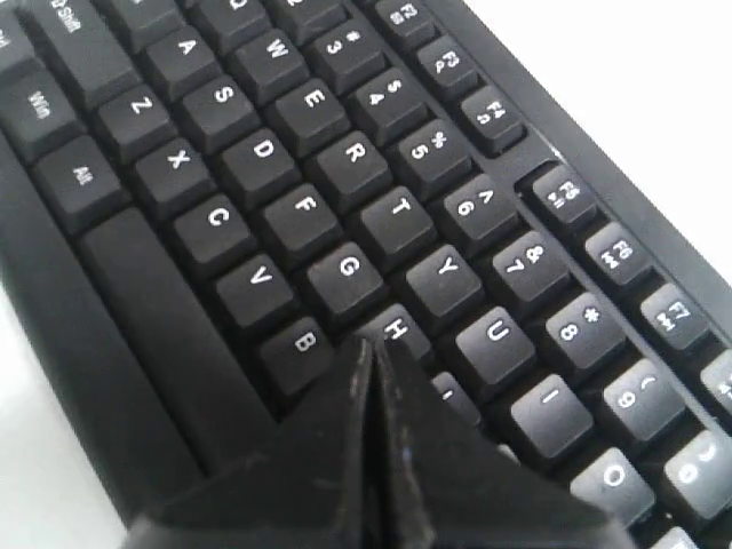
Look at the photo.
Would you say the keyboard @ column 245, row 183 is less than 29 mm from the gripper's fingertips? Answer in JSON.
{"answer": false}

